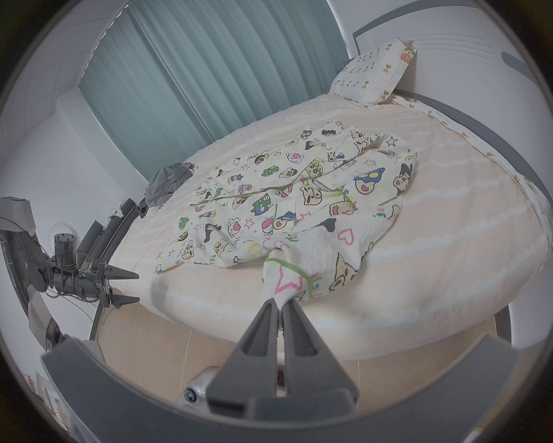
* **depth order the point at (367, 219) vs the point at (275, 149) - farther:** the point at (275, 149)
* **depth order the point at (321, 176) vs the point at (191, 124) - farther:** the point at (191, 124)
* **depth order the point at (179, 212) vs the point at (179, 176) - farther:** the point at (179, 176)
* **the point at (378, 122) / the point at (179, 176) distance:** 102.2 centimeters
